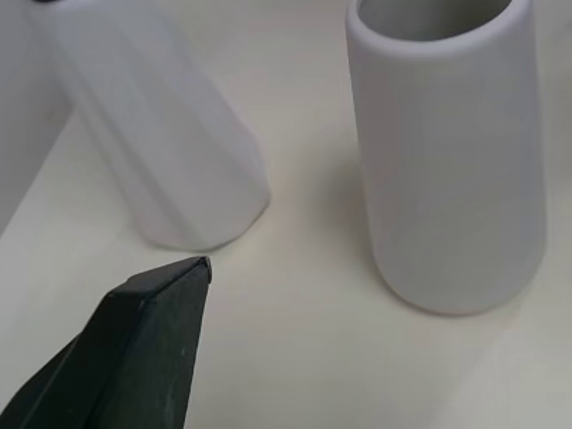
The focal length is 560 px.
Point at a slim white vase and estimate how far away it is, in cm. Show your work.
Position in the image: (438, 23)
Edges: (359, 138), (539, 123)
Size in the image = √((539 − 359)² + (138 − 123)²) = 181 px
True size ≈ 6.1 cm
Distance = focal length × true size ÷ size in the image = 560 × 6.1 ÷ 181 = 18.9 cm
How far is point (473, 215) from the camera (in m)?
0.204
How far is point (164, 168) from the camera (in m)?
0.258
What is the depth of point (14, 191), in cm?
36.7
